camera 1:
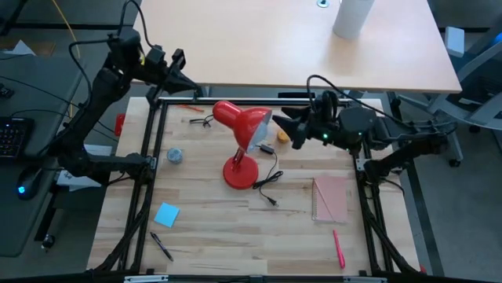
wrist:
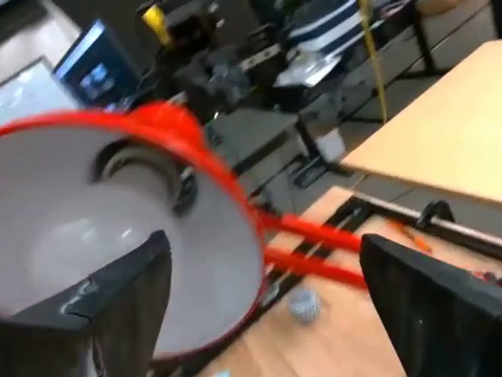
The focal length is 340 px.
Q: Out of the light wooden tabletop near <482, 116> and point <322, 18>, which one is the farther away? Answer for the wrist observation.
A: point <322, 18>
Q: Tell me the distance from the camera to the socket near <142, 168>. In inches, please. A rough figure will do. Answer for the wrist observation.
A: 5 inches
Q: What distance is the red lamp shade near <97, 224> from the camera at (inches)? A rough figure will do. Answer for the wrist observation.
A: 5 inches
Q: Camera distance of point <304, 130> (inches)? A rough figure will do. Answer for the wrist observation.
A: 106 inches
